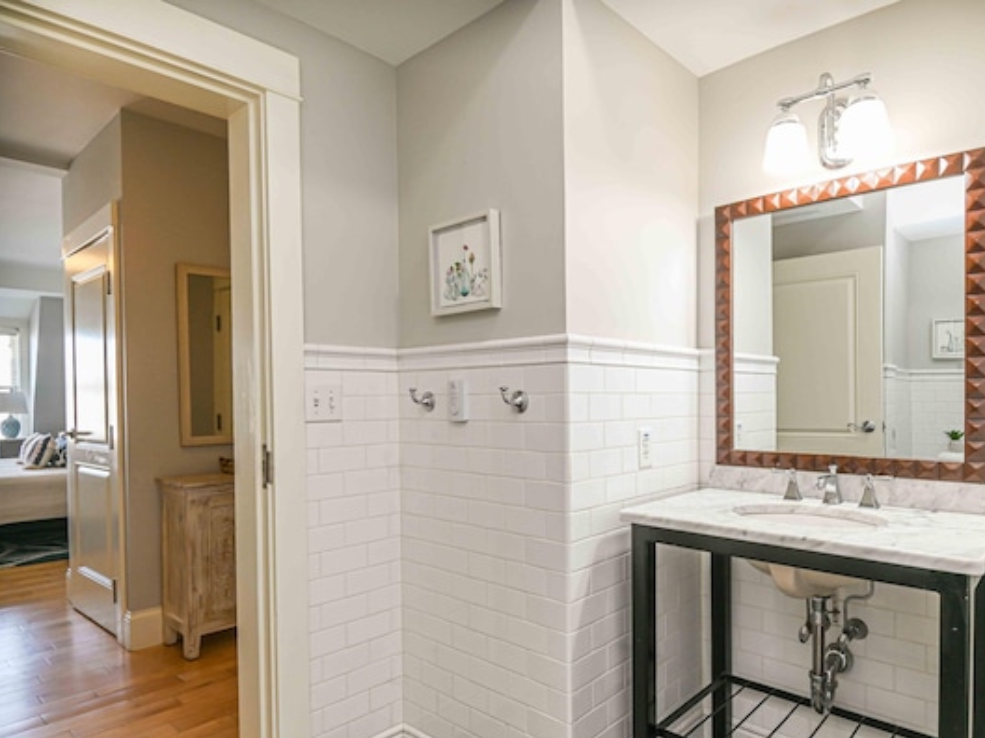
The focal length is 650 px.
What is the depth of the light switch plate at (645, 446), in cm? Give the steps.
Endpoints: (644, 429), (645, 468)
True size ≈ 12.1 cm
Apparent size = sqrt((645 - 644)^2 + (468 - 429)^2) = 39 px
Depth = focal length * true size / apparent size = 650 * 12.1 / 39 = 201.7 cm
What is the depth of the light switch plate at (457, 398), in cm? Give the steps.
Endpoints: (458, 379), (458, 423)
True size ≈ 13.2 cm
Apparent size = 423 - 379 = 44 px
Depth = focal length * true size / apparent size = 650 * 13.2 / 44 = 195.0 cm
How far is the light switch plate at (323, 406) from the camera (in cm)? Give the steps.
Endpoints: (323, 385), (323, 422)
True size ≈ 11.1 cm
Apparent size = 422 - 385 = 37 px
Depth = focal length * true size / apparent size = 650 * 11.1 / 37 = 195.0 cm
